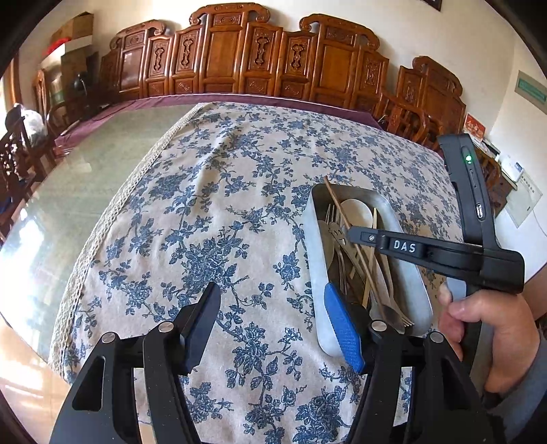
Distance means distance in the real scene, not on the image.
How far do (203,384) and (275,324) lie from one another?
97 millimetres

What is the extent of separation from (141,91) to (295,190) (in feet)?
4.949

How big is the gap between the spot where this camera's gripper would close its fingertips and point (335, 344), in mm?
94

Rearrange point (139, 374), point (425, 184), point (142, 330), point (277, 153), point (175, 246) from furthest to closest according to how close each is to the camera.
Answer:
1. point (425, 184)
2. point (277, 153)
3. point (175, 246)
4. point (142, 330)
5. point (139, 374)

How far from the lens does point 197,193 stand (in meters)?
0.302

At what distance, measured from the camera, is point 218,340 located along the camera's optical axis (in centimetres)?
18.3

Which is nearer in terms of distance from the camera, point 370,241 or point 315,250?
point 370,241

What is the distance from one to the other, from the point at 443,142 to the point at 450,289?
11.2cm

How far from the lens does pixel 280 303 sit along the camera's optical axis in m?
0.217

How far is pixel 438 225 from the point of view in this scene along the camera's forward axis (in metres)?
0.344

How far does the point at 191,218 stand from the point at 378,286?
0.839 feet

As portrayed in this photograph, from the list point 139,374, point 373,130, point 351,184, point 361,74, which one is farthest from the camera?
point 361,74

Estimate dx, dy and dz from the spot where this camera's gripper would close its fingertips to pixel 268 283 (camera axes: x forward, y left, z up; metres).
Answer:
(0.101, 0.005, -0.023)

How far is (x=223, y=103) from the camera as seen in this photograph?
0.594 meters

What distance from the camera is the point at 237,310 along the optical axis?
0.205 meters

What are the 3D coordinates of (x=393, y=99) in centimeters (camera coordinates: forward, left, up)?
(88.2, -69.1, 76.6)

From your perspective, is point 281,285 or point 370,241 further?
point 281,285

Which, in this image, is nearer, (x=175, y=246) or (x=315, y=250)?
(x=315, y=250)

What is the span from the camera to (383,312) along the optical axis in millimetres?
197

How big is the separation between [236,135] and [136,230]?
31.5 centimetres

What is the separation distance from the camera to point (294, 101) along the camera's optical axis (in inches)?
41.33

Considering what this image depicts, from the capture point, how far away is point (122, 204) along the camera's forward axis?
276 mm

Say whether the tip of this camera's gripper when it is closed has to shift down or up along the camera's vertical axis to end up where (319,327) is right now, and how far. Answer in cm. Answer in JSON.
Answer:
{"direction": "down", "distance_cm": 6.0}

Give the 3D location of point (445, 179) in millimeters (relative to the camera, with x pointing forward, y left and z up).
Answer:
(509, -571, 177)

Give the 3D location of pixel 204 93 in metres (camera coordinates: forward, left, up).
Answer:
(1.071, 0.434, 0.882)

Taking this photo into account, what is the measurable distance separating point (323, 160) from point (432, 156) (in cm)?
59.4

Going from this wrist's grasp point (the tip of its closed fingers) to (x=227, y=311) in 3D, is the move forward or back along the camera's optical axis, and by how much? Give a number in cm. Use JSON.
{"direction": "forward", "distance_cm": 7.3}
